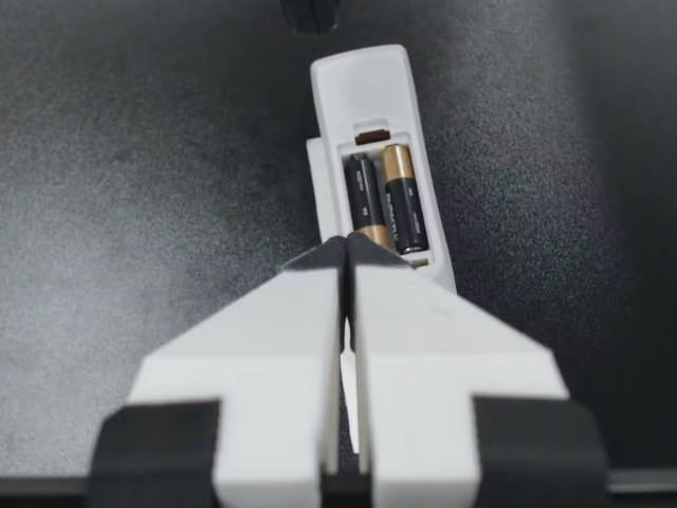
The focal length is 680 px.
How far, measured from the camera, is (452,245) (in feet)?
0.995

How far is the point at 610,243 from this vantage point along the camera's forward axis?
0.971 feet

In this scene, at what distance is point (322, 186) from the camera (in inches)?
12.44

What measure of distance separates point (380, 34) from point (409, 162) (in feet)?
0.285

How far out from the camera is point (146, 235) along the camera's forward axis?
321mm

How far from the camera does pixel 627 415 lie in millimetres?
274

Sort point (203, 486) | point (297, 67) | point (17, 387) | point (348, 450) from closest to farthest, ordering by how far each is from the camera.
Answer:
point (203, 486) < point (348, 450) < point (17, 387) < point (297, 67)

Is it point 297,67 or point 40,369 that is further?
point 297,67

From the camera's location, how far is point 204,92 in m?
0.341

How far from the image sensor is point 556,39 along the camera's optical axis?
12.90 inches

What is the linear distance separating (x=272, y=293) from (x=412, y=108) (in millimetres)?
223

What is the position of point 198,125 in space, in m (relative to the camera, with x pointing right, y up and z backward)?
(-0.068, 0.069, -0.336)

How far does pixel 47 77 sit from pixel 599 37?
0.281 metres

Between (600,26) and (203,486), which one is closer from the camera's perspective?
(203,486)

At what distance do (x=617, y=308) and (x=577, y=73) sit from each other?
115mm

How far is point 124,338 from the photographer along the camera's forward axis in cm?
30.7

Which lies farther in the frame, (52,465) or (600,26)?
(600,26)

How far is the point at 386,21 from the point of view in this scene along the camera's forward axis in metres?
0.341

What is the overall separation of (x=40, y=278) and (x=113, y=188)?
0.055 meters

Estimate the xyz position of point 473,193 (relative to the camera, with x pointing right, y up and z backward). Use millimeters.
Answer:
(63, 32, -309)

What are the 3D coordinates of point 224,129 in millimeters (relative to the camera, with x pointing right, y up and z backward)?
(-55, 66, -333)

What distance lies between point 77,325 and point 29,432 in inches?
2.01

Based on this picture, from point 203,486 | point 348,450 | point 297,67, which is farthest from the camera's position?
point 297,67
